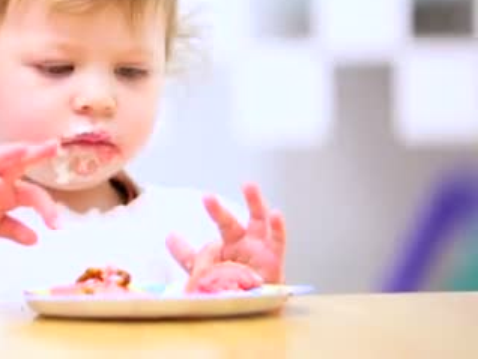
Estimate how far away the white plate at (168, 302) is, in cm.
165.0
